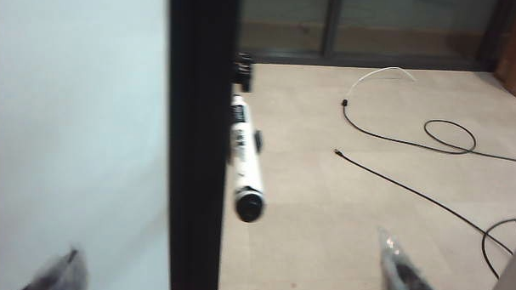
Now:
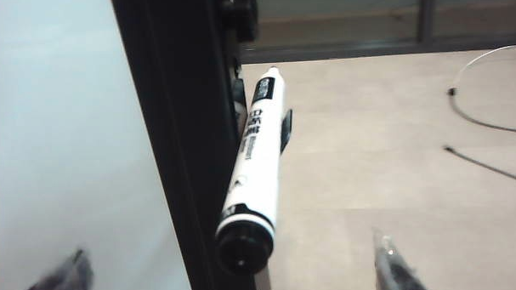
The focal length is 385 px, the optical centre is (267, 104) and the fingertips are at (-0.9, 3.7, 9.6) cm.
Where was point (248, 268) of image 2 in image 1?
[253, 219]
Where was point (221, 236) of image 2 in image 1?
[239, 202]
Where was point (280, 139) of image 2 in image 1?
[255, 148]
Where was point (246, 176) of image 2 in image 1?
[245, 171]
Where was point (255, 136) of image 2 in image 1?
[244, 147]
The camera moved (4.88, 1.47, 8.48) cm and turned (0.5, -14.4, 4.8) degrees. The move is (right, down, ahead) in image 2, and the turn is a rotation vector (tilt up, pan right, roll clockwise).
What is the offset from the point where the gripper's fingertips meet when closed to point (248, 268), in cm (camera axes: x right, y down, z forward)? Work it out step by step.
In image 1: (253, 219)
Lens distortion: small
With the camera's turn undone = (253, 219) rotated by (-0.5, 14.4, -4.8) degrees = (361, 222)
Shift in x = 361 - 248 = 113 px
Pixels from centre = 361 - 267 = 94 px
Depth = (focal length * move right - pixels from centre * move ahead) / shift = (385 * 4.88 - 94 * 8.48) / 113 = (1878.8 - 797.12) / 113 = 1081.68 / 113 = 9.6 cm
Right of the camera = (x - centre x) * depth / focal length = (248 - 267) * 9.6 / 385 = -0.5 cm
Down from the camera = (y - centre y) * depth / focal length = (268 - 104) * 9.6 / 385 = 4.1 cm
Offset = (right, down, depth) - fingertips = (-0.5, 4.1, 9.6) - (-0.9, 3.7, 9.6) = (0.4, 0.4, 0.0) cm
Between the fingers? yes
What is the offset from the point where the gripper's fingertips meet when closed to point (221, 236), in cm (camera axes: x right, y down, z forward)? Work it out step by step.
In image 1: (239, 202)
Lens distortion: small
With the camera's turn undone = (239, 202) rotated by (-0.5, 14.4, -4.8) degrees = (345, 205)
Shift in x = 345 - 221 = 124 px
Pixels from centre = 345 - 267 = 78 px
Depth = (focal length * move right - pixels from centre * move ahead) / shift = (385 * 4.88 - 78 * 8.48) / 124 = (1878.8 - 661.44) / 124 = 1217.36 / 124 = 9.8 cm
Right of the camera = (x - centre x) * depth / focal length = (221 - 267) * 9.8 / 385 = -1.2 cm
Down from the camera = (y - centre y) * depth / focal length = (236 - 104) * 9.8 / 385 = 3.4 cm
Offset = (right, down, depth) - fingertips = (-1.2, 3.4, 9.8) - (-0.9, 3.7, 9.6) = (-0.3, -0.3, 0.2) cm
Between the fingers? yes
